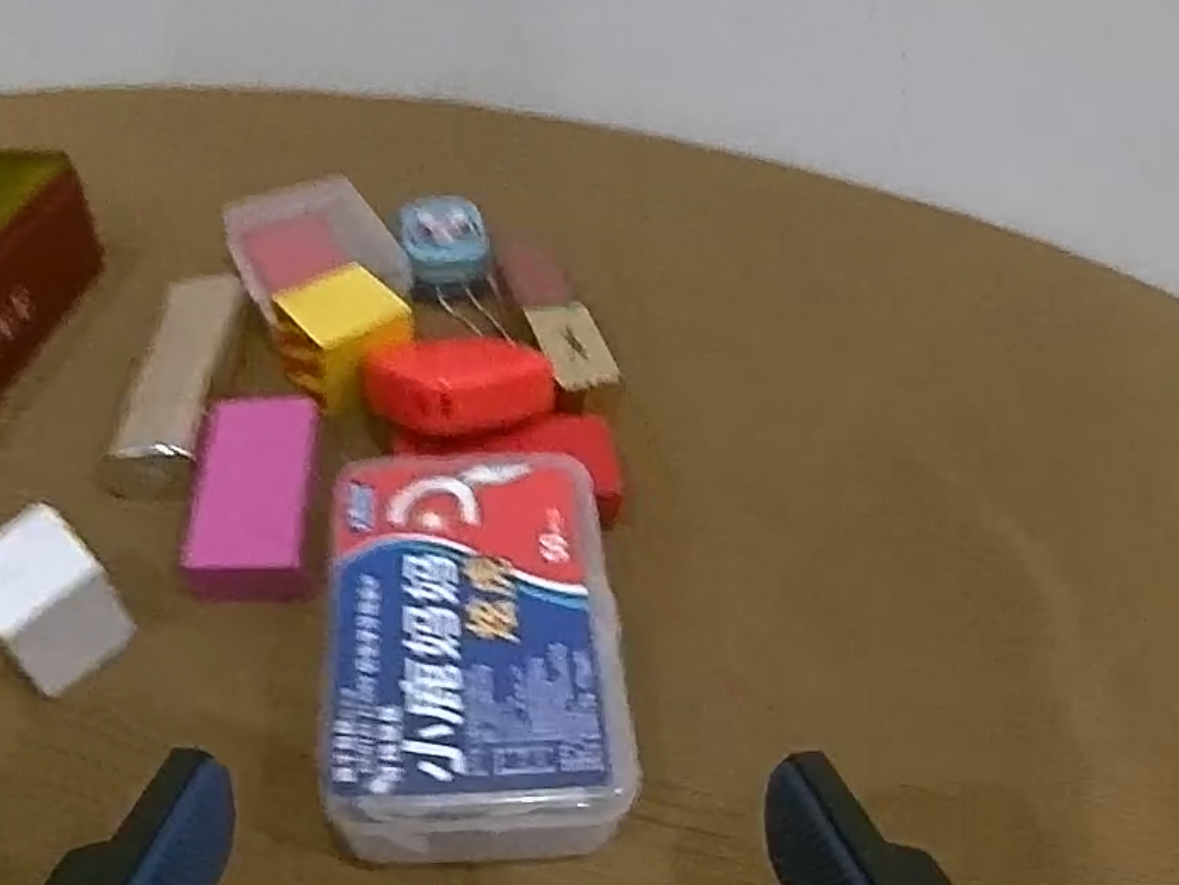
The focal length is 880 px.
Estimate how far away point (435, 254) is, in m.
0.302
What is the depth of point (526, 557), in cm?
19.8
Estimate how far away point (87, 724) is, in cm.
20.2
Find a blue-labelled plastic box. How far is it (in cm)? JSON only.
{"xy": [475, 662], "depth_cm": 18.1}
